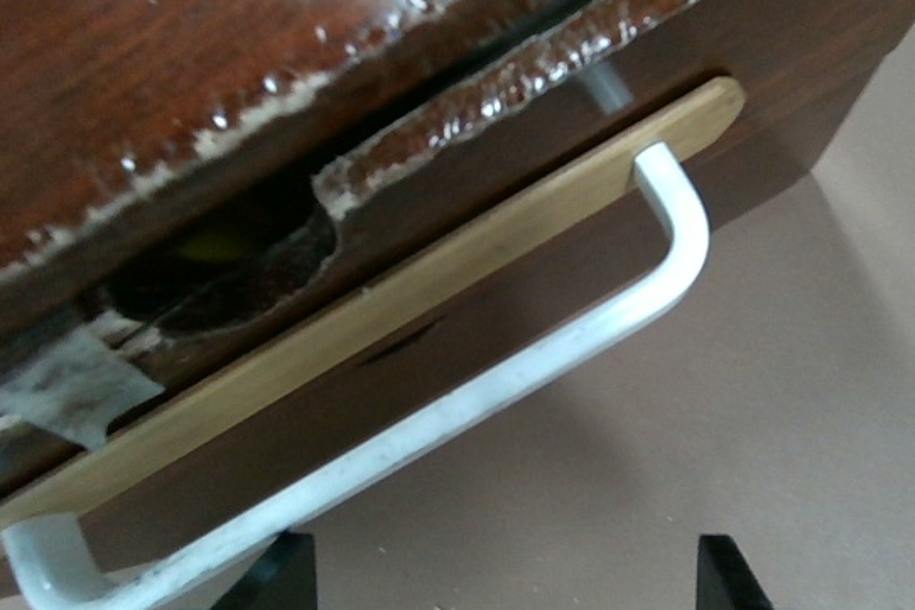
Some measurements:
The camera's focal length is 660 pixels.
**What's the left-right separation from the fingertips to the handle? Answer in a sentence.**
That's 9.1 centimeters to the left.

